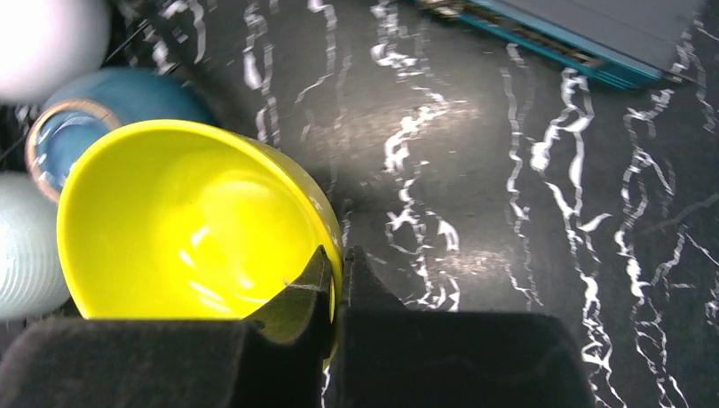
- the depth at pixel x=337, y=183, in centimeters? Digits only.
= 29.8
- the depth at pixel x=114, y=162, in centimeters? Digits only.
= 13.7
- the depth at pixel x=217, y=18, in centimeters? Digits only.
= 29.3
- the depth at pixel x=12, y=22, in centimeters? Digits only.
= 22.8
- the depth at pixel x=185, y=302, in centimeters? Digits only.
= 17.3
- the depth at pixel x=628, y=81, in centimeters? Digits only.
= 25.2
